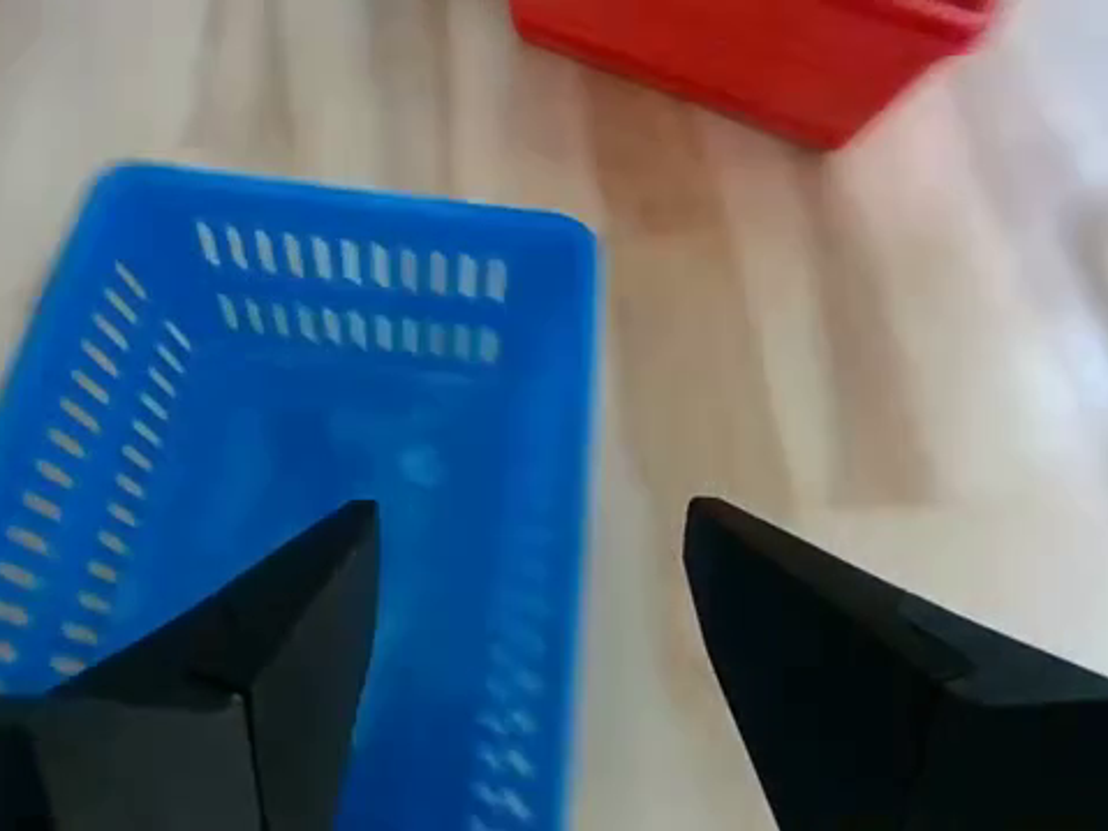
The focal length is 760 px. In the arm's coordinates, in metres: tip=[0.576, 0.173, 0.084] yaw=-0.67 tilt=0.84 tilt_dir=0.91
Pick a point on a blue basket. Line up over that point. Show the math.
Blue basket: at (308, 346)
Spot straight below the gripper: (543, 590)
Offset right in the image: about -0.058 m
Offset up in the image: about 0.079 m
Image right, in the arm's axes = (cos(yaw), sin(yaw)) = (cos(-0.67), sin(-0.67)) = (0.784, -0.621)
Image up, in the arm's axes = (-sin(yaw), cos(yaw)) = (0.621, 0.784)
Move = offset right * image right + offset up * image up = -0.058 * (0.784, -0.621) + 0.079 * (0.621, 0.784) = (0.004, 0.098) m
Goal = tip + move = (0.576, 0.173) + (0.004, 0.098) = (0.580, 0.271) m
Length of the move = sqrt(0.004^2 + 0.098^2) = 0.098 m
Lined up before the move (within 0.02 m)? 0.098 >= 0.02, so no
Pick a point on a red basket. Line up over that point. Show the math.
Red basket: at (801, 65)
Spot straight below the gripper: (543, 590)
Offset right in the image: about 0.087 m
Offset up in the image: about 0.171 m
Image right, in the arm's axes = (cos(yaw), sin(yaw)) = (cos(-0.67), sin(-0.67)) = (0.784, -0.621)
Image up, in the arm's axes = (-sin(yaw), cos(yaw)) = (0.621, 0.784)
Move = offset right * image right + offset up * image up = 0.087 * (0.784, -0.621) + 0.171 * (0.621, 0.784) = (0.174, 0.080) m
Goal = tip + move = (0.576, 0.173) + (0.174, 0.080) = (0.750, 0.253) m
Length of the move = sqrt(0.174^2 + 0.080^2) = 0.192 m
Lined up before the move (within 0.02 m)? 0.192 >= 0.02, so no
